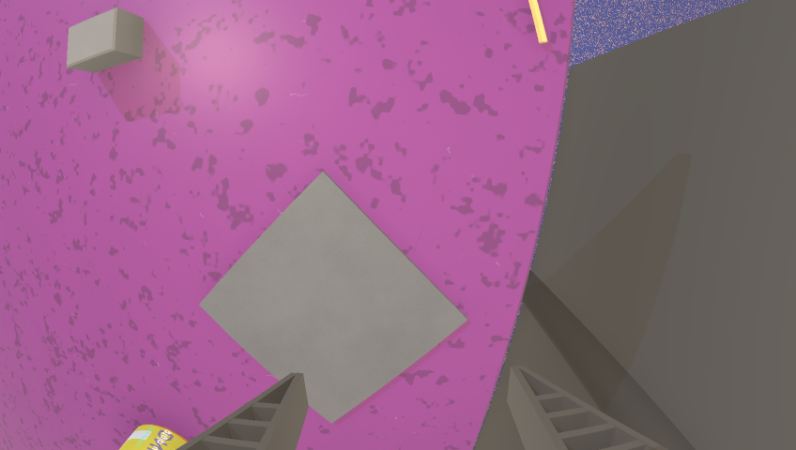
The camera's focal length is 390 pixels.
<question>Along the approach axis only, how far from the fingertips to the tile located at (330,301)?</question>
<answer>0.09 m.</answer>
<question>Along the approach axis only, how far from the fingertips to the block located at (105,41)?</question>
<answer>0.06 m.</answer>
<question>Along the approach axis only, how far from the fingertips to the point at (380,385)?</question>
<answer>0.09 m.</answer>
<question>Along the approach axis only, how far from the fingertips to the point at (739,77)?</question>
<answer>0.21 m.</answer>
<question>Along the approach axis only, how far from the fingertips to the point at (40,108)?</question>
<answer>0.09 m.</answer>
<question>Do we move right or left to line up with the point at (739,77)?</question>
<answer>Should be right.</answer>
